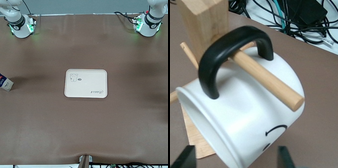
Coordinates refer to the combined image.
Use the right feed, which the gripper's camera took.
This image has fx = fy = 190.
**Question:** In the wrist camera, up or down from the end effector centerline, how far is the cup located at (246, 110)? Use centimeters. A rough figure will do.
**Answer:** Up by 5 centimeters.

**Question:** sideways move needed to align with the cup located at (246, 110)? Use centimeters. A rough figure will do.
**Answer:** Right by 1 centimeter.

